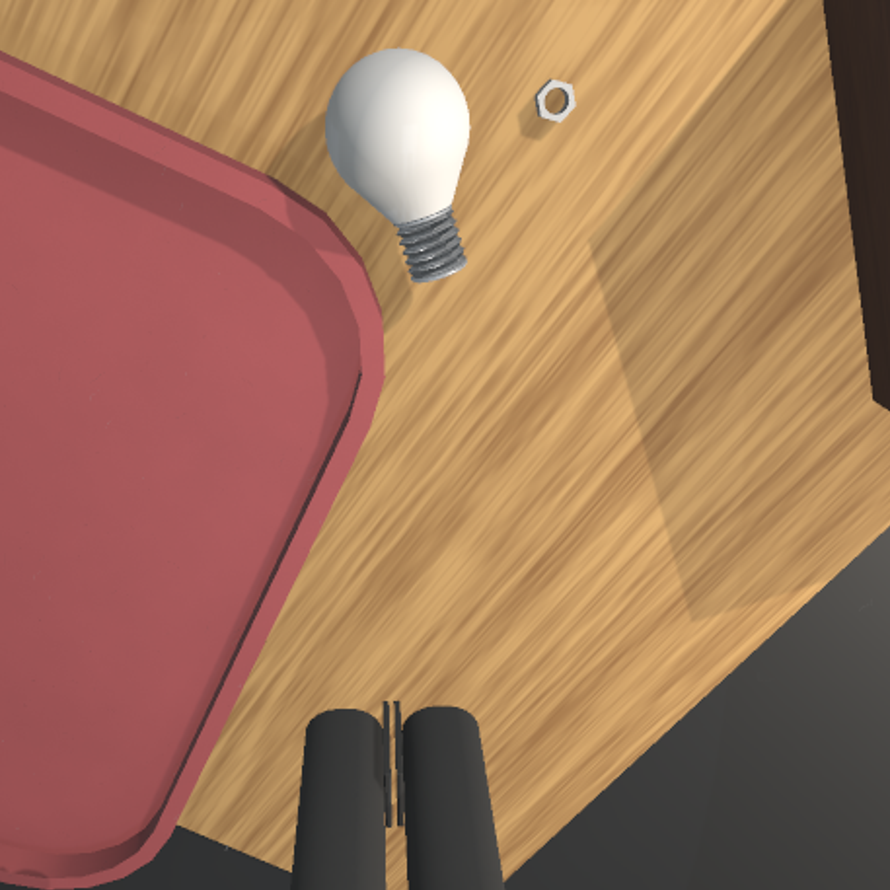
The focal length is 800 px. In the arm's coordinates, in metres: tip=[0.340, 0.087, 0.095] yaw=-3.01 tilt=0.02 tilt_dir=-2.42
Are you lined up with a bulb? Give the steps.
Bulb: at (404, 150)
Going straight down, the gripper lands at: (377, 417)
Error right in the picture ≈ 0.009 m
Error up in the picture ≈ 0.085 m
Picture right, in the arm's axes = (cos(yaw), sin(yaw)) = (cos(-3.01), sin(-3.01)) = (-0.991, -0.131)
Picture up, in the arm's axes = (-sin(yaw), cos(yaw)) = (0.131, -0.991)
Move = error right × picture right + error up × picture up = 0.009 × (-0.991, -0.131) + 0.085 × (0.131, -0.991) = (0.002, -0.085) m
Target = tip + move = (0.340, 0.087) + (0.002, -0.085) = (0.342, 0.002) m
Distance to move = √(0.002² + (-0.085)²) = 0.085 m
Lined up (within 0.02 m)? 0.085 ≥ 0.02, so no
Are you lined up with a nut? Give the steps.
Nut: at (567, 100)
Going straight down, the gripper lands at: (377, 417)
Error right in the picture ≈ 0.056 m
Error up in the picture ≈ 0.093 m
Picture right, in the arm's axes = (cos(yaw), sin(yaw)) = (cos(-3.01), sin(-3.01)) = (-0.991, -0.131)
Picture up, in the arm's axes = (-sin(yaw), cos(yaw)) = (0.131, -0.991)
Move = error right × picture right + error up × picture up = 0.056 × (-0.991, -0.131) + 0.093 × (0.131, -0.991) = (-0.043, -0.099) m
Target = tip + move = (0.340, 0.087) + (-0.043, -0.099) = (0.297, -0.012) m
Distance to move = √((-0.043)² + (-0.099)²) = 0.108 m
Lined up (within 0.02 m)? 0.108 ≥ 0.02, so no
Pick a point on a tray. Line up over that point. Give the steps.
Tray: at (24, 445)
Going straight down, the gripper lands at: (377, 417)
Error right in the picture ≈ -0.115 m
Error up in the picture ≈ -0.003 m
Picture right, in the arm's axes = (cos(yaw), sin(yaw)) = (cos(-3.01), sin(-3.01)) = (-0.991, -0.131)
Picture up, in the arm's axes = (-sin(yaw), cos(yaw)) = (0.131, -0.991)
Move = error right × picture right + error up × picture up = -0.115 × (-0.991, -0.131) + (-0.003) × (0.131, -0.991) = (0.114, 0.018) m
Target = tip + move = (0.340, 0.087) + (0.114, 0.018) = (0.454, 0.105) m
Distance to move = √(0.114² + 0.018²) = 0.115 m
Lined up already (within 0.02 m)? 0.115 ≥ 0.02, so no
